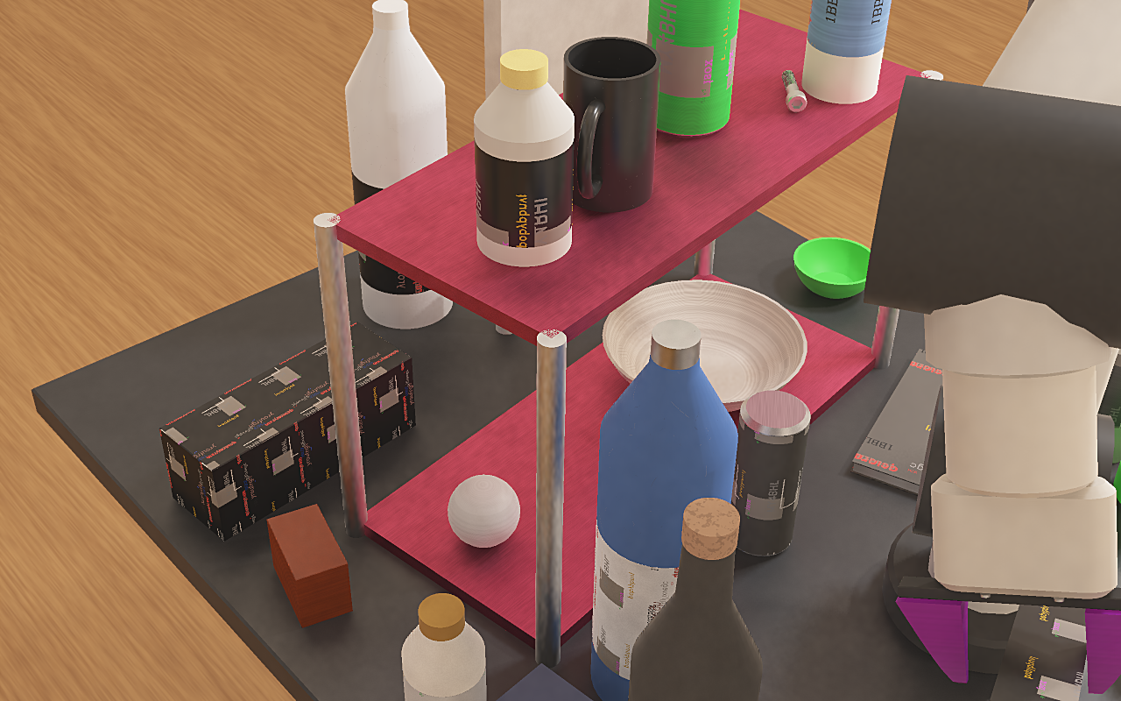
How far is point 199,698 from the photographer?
1.911 meters

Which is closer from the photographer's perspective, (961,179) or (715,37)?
(961,179)

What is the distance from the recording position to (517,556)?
45.72 inches

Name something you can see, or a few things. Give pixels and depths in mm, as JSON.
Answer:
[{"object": "bowl", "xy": [832, 266], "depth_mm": 1498}, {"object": "block", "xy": [310, 565], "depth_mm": 1096}]

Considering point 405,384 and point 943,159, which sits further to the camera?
point 405,384

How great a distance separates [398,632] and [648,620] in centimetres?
22.2

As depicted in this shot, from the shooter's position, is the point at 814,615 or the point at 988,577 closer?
the point at 988,577

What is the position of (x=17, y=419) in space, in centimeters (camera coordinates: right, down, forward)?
(-86.1, 10.9, 234.7)

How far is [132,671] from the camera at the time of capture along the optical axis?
194.5 cm

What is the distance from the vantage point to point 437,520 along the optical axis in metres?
1.193

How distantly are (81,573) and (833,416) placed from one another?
1.219 metres

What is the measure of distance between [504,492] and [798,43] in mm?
454

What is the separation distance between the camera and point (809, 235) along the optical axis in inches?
110.34

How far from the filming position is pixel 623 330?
4.432ft

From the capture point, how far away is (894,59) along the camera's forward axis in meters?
3.396

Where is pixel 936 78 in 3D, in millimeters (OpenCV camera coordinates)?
(305, -220, 1200)

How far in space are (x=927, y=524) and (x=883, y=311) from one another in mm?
337

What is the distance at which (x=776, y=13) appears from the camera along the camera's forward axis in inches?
141.03
